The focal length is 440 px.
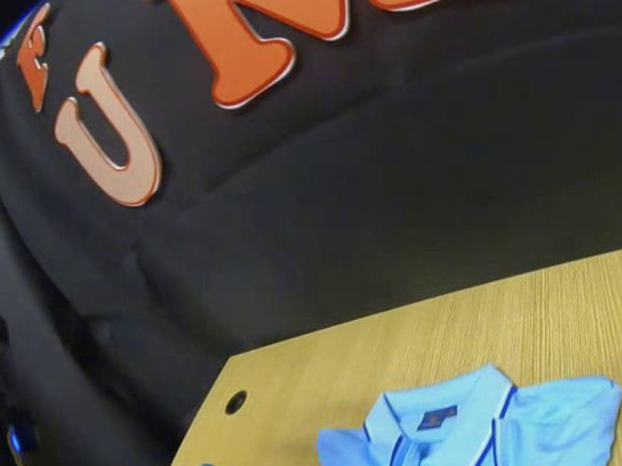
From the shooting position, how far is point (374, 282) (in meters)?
0.56

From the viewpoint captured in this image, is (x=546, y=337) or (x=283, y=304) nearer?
(x=546, y=337)

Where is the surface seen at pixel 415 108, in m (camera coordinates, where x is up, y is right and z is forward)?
(0.132, 0.083, 0.378)

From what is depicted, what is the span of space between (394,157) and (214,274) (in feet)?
1.22

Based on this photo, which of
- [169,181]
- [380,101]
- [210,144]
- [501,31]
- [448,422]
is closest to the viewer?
[501,31]

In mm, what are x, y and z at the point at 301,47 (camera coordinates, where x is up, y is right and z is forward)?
(198, -32, 377)

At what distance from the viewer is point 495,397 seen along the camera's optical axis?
1.052ft

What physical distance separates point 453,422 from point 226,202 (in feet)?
1.32

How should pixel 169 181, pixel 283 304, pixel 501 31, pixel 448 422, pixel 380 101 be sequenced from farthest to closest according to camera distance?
pixel 283 304
pixel 169 181
pixel 380 101
pixel 448 422
pixel 501 31

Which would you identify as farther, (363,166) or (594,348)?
(363,166)

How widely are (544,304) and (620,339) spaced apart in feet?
0.36

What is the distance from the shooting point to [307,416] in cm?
49.5

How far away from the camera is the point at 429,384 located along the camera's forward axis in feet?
1.33

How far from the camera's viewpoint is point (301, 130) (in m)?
0.44

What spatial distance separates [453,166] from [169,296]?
575 mm

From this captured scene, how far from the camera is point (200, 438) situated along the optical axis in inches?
25.39

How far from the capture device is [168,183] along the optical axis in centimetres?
57.3

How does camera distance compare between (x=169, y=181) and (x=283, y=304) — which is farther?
(x=283, y=304)

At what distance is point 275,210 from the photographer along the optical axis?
53.2 centimetres

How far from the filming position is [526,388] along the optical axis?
12.19 inches

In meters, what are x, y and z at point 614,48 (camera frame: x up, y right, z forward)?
(0.194, 0.213, 0.263)

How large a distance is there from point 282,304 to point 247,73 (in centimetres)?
39.3

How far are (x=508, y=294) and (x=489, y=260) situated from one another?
0.164ft
